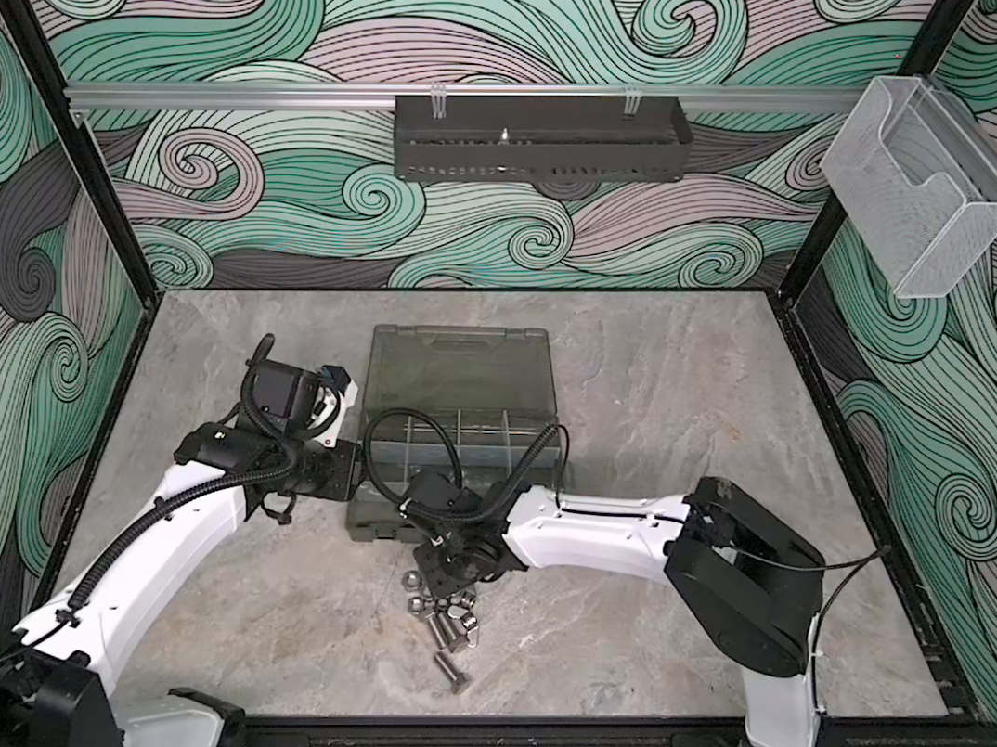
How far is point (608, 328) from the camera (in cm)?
118.6
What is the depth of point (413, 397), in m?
1.092
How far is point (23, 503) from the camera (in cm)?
91.6
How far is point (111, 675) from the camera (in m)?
0.436
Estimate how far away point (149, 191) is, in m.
1.116
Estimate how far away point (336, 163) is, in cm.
108.0
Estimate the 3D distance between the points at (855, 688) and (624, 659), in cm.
27.5
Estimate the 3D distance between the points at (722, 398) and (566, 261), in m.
0.361
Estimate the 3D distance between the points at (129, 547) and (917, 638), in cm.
93.5
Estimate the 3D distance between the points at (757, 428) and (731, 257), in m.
0.342
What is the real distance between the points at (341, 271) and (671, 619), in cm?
77.6
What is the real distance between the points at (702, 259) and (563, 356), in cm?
33.8
